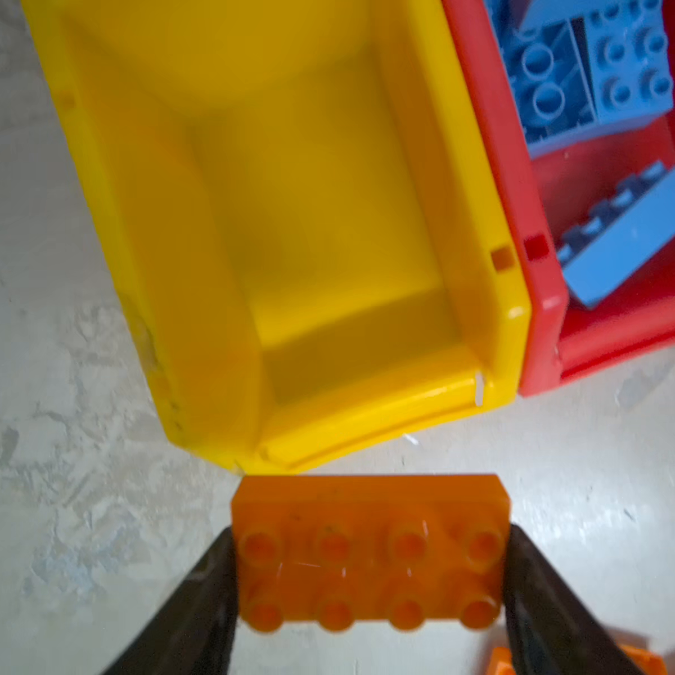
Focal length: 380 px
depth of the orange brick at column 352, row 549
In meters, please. Approximately 0.088 meters.
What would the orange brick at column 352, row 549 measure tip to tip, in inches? I'd say 2.4 inches.
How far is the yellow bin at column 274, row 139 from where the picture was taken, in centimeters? 18.8 centimeters from the camera.
